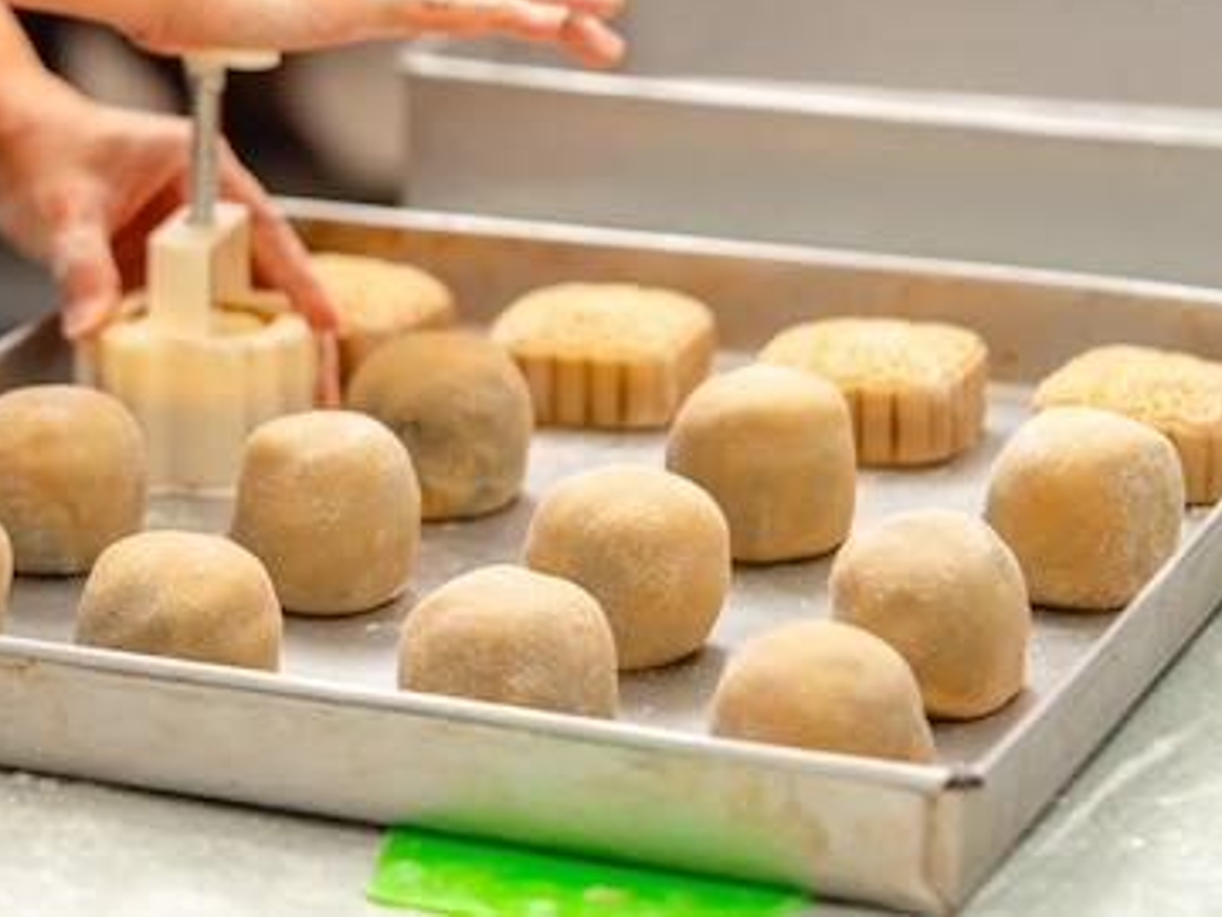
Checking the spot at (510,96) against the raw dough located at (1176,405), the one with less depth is the raw dough located at (1176,405).
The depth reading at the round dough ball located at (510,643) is 5.3ft.
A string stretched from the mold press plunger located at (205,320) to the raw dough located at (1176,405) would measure 1.1ft.
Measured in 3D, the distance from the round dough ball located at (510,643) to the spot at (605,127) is 1.8ft.
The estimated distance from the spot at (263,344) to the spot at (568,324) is 0.4ft.
